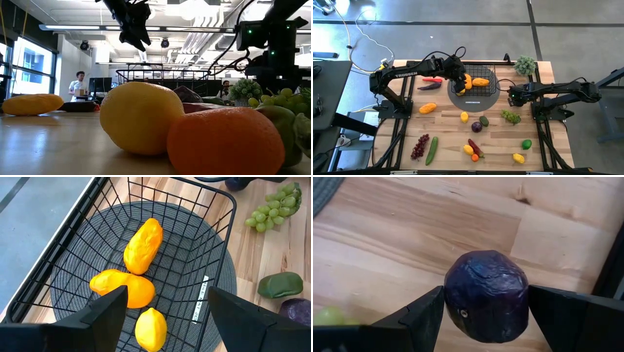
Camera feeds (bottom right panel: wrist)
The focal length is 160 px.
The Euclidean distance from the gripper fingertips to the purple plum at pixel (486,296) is 21 mm.
